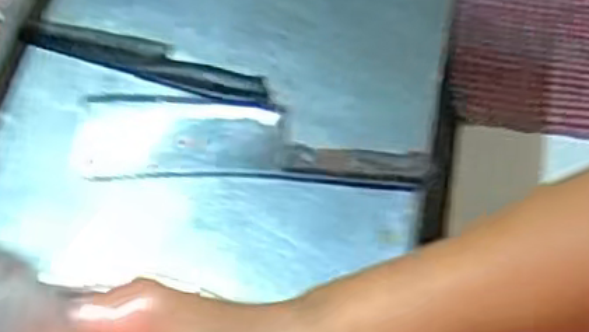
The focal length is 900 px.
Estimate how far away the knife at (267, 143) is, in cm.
83.9
